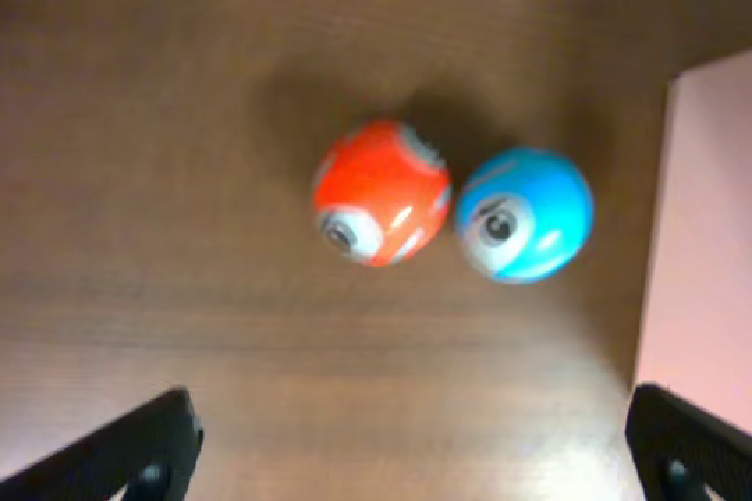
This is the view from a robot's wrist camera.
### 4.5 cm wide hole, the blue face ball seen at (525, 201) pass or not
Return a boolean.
false

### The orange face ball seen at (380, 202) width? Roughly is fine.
6 cm

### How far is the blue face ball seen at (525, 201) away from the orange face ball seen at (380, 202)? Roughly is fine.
6 cm

